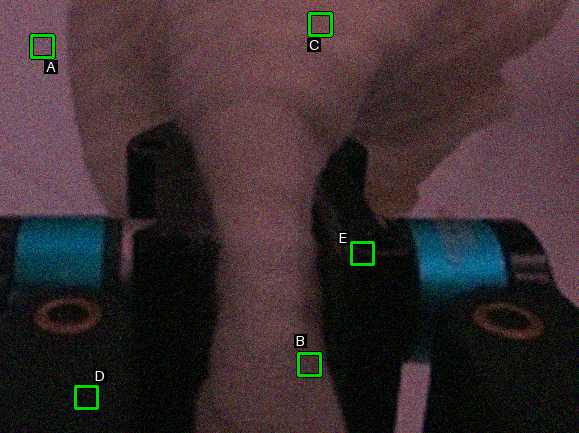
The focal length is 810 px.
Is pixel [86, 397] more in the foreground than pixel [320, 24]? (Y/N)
Y
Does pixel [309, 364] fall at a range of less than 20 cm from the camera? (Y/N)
Y
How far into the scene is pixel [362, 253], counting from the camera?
8.1 cm
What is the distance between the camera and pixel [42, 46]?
43.1 cm
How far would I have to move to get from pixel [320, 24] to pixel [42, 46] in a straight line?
36.6 cm
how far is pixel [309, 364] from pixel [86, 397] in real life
3.2 cm
